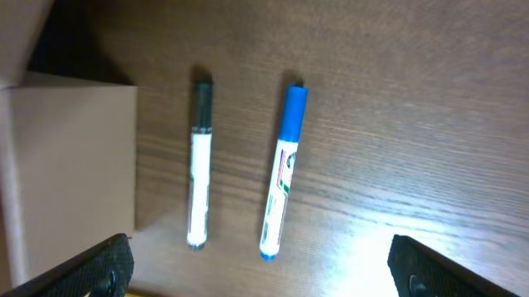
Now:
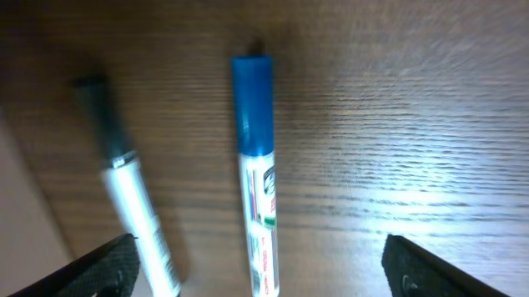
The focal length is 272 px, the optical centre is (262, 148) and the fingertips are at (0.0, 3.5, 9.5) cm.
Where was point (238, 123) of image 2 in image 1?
[281, 121]
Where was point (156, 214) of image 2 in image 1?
[210, 175]
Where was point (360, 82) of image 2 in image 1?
[353, 113]
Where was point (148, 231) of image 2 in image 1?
[203, 182]
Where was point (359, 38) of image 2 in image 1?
[355, 90]
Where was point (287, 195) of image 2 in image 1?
[298, 177]
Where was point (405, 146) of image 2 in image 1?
[376, 157]
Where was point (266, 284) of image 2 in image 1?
[272, 238]
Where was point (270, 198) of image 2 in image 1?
[290, 173]
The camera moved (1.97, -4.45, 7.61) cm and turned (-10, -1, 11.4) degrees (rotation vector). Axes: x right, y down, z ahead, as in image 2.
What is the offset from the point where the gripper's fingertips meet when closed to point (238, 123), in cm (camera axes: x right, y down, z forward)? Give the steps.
Same point in image 1: (281, 121)
Lens distortion: small
Corrected for the turn = (281, 121) rotated by (10, 1, -11.4) degrees = (276, 68)
Parallax in y = 68 - 123 = -55 px
Pixels from centre = 68 - 148 = -80 px
Depth = (focal length * move down - pixels from centre * move ahead) / parallax = (272 * (-4.45) - (-80) * 7.61) / (-55) = (-1210.4 - (-608.8)) / (-55) = -601.6 / (-55) = 10.9 cm
Right of the camera = (x - centre x) * depth / focal length = (238 - 262) * 10.9 / 272 = -1.0 cm
Down from the camera = (y - centre y) * depth / focal length = (123 - 148) * 10.9 / 272 = -1.0 cm
Offset = (right, down, depth) - fingertips = (-1.0, -1.0, 10.9) - (0.0, 3.5, 9.5) = (-1.0, -4.5, 1.4) cm
Is that point where the fingertips would close? no
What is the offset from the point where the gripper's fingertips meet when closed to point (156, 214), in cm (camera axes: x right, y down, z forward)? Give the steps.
Same point in image 1: (210, 175)
Lens distortion: small
Corrected for the turn = (210, 175) rotated by (10, 1, -11.4) degrees = (217, 137)
Parallax in y = 137 - 214 = -77 px
Pixels from centre = 137 - 148 = -11 px
Depth = (focal length * move down - pixels from centre * move ahead) / parallax = (272 * (-4.45) - (-11) * 7.61) / (-77) = (-1210.4 - (-83.71)) / (-77) = -1126.69 / (-77) = 14.6 cm
Right of the camera = (x - centre x) * depth / focal length = (156 - 262) * 14.6 / 272 = -5.7 cm
Down from the camera = (y - centre y) * depth / focal length = (214 - 148) * 14.6 / 272 = 3.5 cm
Offset = (right, down, depth) - fingertips = (-5.7, 3.5, 14.6) - (0.0, 3.5, 9.5) = (-5.7, 0.0, 5.1) cm
Is that point where the fingertips would close? no
